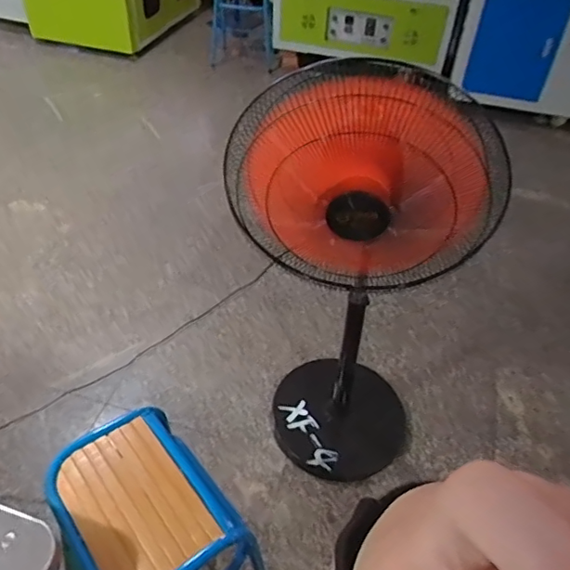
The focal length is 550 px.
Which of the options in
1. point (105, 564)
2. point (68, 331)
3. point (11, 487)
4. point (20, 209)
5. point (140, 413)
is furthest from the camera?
point (20, 209)

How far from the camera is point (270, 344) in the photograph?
1.955 metres

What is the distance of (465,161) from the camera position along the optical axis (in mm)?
837

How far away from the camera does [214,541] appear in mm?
873

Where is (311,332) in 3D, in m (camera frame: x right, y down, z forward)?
(0.097, 0.175, 1.999)

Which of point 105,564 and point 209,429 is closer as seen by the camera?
point 105,564

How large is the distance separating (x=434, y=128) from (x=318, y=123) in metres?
0.197

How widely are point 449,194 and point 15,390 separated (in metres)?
1.446

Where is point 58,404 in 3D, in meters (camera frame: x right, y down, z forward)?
(-0.697, 0.366, 1.680)

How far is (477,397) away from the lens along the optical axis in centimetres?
174.7

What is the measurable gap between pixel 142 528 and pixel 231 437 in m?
0.784

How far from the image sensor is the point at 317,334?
2.003 meters

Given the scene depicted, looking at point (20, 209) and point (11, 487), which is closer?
point (11, 487)

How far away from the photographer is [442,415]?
5.677 ft

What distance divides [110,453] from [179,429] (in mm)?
680

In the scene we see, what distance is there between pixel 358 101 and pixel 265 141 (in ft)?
0.614

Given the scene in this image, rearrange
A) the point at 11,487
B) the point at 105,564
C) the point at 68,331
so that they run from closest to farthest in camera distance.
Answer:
the point at 105,564, the point at 11,487, the point at 68,331

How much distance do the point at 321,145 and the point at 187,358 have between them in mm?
1120

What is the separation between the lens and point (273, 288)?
2.166 metres

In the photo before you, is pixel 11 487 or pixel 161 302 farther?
pixel 161 302

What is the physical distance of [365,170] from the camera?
939 millimetres

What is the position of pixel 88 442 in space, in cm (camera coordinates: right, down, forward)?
(-36.0, 28.9, 100.4)

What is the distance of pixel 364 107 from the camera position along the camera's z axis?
84.5cm
